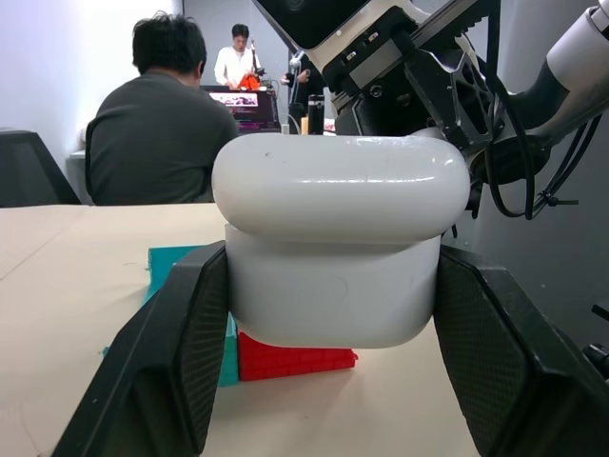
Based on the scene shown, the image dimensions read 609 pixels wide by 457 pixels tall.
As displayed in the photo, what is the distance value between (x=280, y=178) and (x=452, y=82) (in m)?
0.098

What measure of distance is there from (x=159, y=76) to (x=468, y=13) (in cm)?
97.7

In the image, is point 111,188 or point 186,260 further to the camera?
point 111,188

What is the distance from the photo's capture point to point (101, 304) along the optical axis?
367mm

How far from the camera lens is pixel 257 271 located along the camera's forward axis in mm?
85

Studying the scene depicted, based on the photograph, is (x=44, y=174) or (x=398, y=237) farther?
(x=44, y=174)

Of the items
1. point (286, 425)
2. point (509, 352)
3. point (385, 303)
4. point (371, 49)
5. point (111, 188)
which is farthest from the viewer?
point (111, 188)

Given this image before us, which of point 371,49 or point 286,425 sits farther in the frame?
point 286,425

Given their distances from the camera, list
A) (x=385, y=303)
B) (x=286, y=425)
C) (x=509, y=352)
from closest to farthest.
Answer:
(x=509, y=352) < (x=385, y=303) < (x=286, y=425)

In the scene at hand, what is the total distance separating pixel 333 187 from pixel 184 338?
0.039 m

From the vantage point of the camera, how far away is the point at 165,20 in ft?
3.080

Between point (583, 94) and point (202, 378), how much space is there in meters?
0.334

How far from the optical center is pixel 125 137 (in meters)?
0.930

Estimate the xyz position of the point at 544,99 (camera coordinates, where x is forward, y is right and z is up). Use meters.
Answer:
(0.286, 0.191, 0.105)

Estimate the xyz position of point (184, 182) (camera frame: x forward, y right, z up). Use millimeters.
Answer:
(966, -311, 131)

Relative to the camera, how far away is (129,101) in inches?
37.10

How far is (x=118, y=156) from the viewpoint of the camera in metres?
0.932

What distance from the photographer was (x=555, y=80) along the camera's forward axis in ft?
0.916

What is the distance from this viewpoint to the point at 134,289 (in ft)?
1.301

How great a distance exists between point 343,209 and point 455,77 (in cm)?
9.7

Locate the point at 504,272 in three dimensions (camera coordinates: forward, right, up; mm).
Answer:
(73, 40, -8)

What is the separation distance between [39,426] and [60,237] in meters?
0.384

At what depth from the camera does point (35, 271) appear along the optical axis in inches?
16.94
